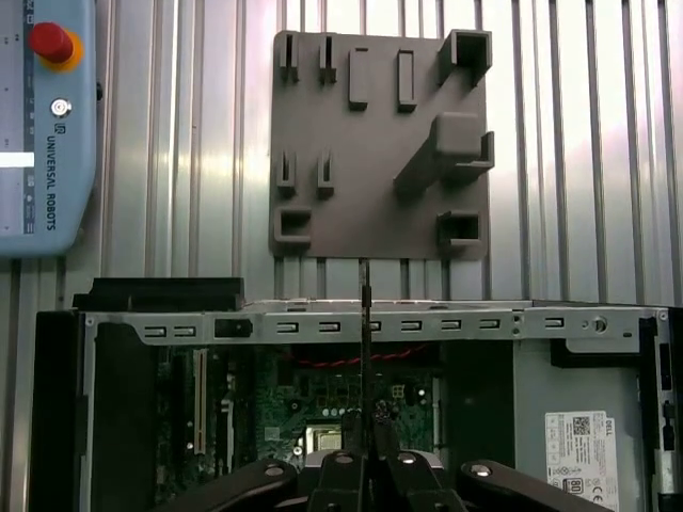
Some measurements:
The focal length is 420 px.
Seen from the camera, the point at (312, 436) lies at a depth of 14.5 inches.
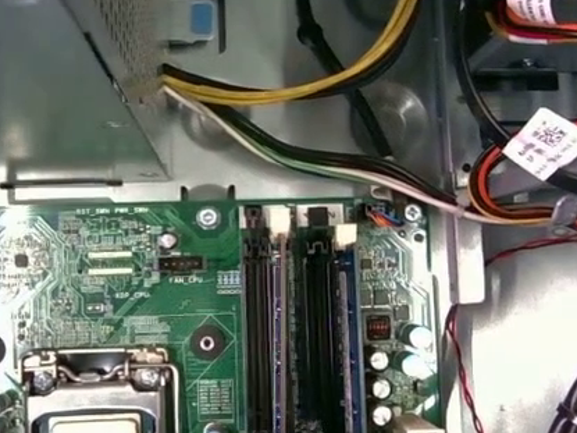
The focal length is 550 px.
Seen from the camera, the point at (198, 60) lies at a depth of 8.2 inches.
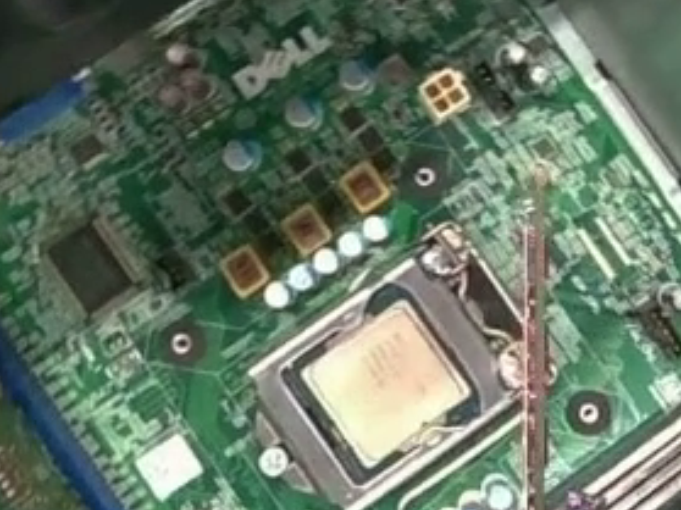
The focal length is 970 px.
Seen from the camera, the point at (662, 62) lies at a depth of 8.5 inches.
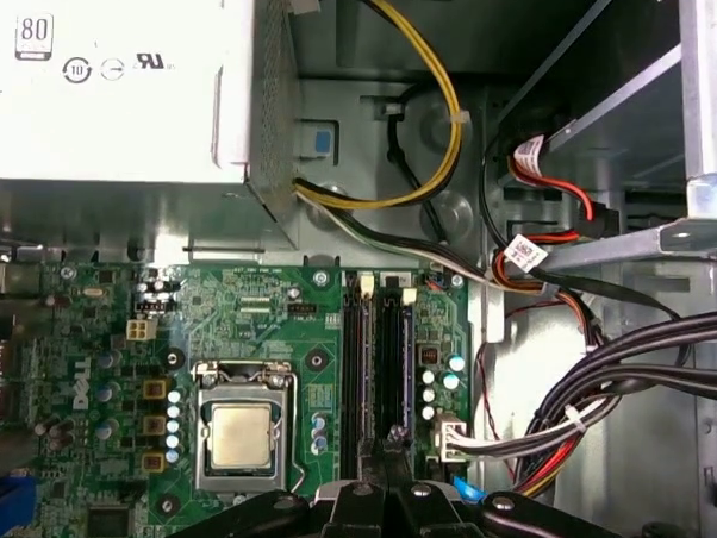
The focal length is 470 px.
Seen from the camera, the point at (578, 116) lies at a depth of 7.1 inches.
